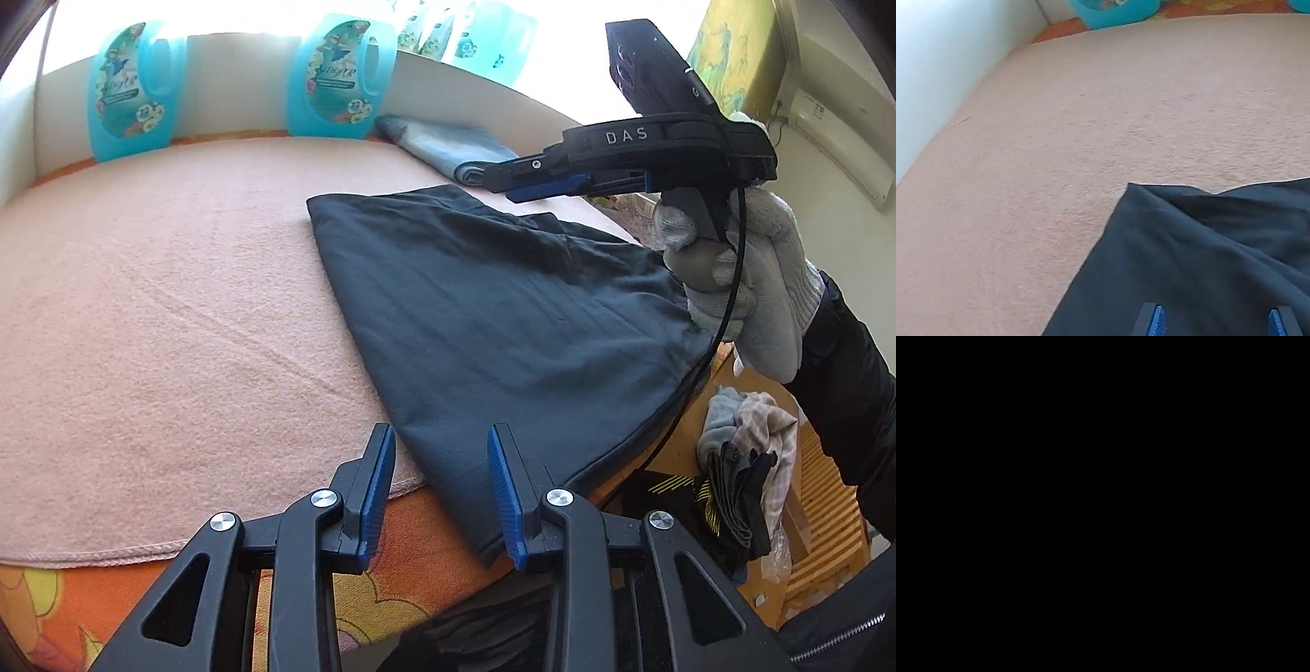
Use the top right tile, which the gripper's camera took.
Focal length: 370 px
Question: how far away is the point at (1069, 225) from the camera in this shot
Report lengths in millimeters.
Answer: Depth: 285 millimeters.

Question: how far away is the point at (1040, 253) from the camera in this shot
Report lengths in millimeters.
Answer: Depth: 279 millimeters.

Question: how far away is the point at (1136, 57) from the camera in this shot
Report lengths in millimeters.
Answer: Depth: 430 millimeters.

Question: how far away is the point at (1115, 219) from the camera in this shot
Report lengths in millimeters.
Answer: Depth: 251 millimeters.

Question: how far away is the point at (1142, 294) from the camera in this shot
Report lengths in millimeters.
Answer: Depth: 202 millimeters.

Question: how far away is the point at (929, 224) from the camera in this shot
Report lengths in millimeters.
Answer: Depth: 408 millimeters.

